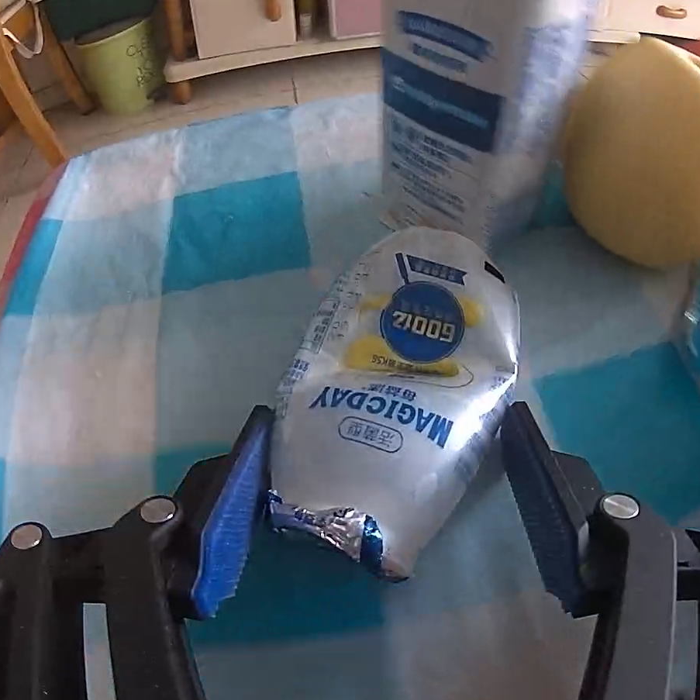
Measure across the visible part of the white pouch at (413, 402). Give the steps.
Physical size: about 5.5 cm
Opposite edges: (299, 347), (492, 441)
Size in the image = sqrt((492 - 299)^2 + (441 - 347)^2) = 215 px
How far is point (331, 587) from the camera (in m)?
0.10
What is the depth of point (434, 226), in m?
0.15
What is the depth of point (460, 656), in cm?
8.9
